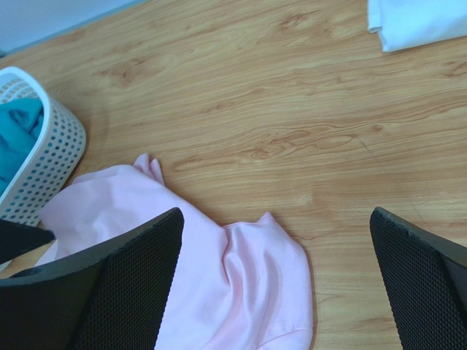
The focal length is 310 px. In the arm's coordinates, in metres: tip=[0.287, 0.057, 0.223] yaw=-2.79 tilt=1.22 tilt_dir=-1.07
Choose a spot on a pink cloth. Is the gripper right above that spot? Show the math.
Pink cloth: pixel (239, 303)
Spot straight below the gripper: (351, 245)
Error right in the picture: about -0.120 m
Error up in the picture: about -0.059 m
Picture right, in the arm's axes = (cos(yaw), sin(yaw)) = (cos(-2.79), sin(-2.79)) = (-0.939, -0.344)
Picture up, in the arm's axes = (-sin(yaw), cos(yaw)) = (0.344, -0.939)
Move = error right * picture right + error up * picture up = -0.120 * (-0.939, -0.344) + (-0.059) * (0.344, -0.939) = (0.092, 0.097) m
New position = tip + move = (0.287, 0.057) + (0.092, 0.097) = (0.379, 0.154) m
Length of the move = sqrt(0.092^2 + 0.097^2) = 0.134 m
Lined up (within 0.02 m)? 0.134 >= 0.02, so no
